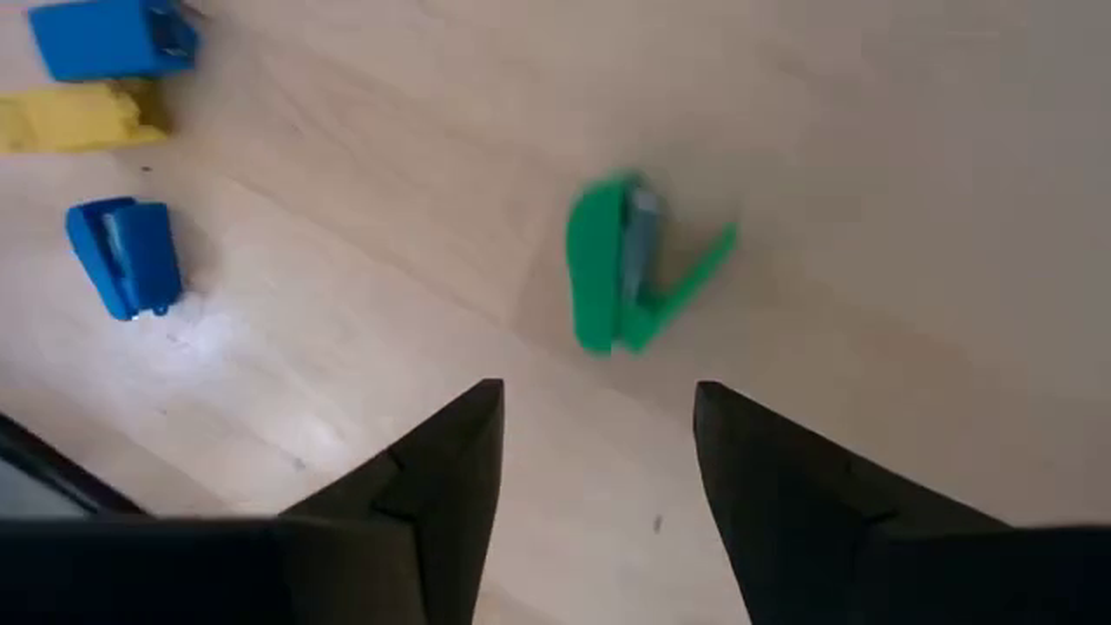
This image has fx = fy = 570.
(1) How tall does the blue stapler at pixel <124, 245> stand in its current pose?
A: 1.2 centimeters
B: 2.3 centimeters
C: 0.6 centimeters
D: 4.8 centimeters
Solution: B: 2.3 centimeters
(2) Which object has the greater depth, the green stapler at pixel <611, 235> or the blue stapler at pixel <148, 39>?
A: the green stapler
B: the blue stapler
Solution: B: the blue stapler
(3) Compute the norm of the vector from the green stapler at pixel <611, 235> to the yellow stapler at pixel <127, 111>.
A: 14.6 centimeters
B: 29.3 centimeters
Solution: A: 14.6 centimeters
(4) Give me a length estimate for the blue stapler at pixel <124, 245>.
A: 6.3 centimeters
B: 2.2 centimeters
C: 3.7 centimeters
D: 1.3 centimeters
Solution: C: 3.7 centimeters
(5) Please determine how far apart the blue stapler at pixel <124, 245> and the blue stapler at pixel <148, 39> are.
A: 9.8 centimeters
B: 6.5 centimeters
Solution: B: 6.5 centimeters
